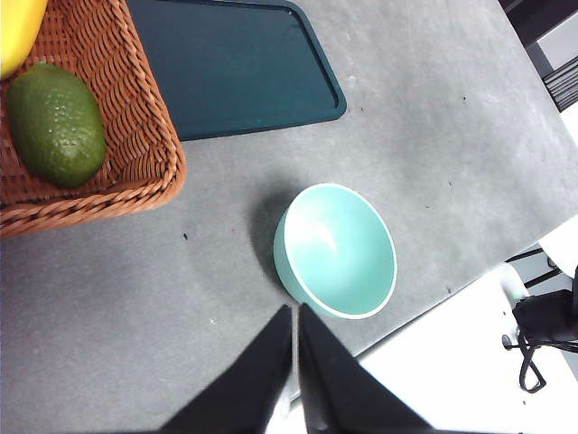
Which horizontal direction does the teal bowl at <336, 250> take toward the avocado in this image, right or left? Left.
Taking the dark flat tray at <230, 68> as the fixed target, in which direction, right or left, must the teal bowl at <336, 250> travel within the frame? Left.
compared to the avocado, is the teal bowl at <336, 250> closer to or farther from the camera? Farther.
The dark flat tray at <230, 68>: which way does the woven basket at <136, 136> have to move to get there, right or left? Right.
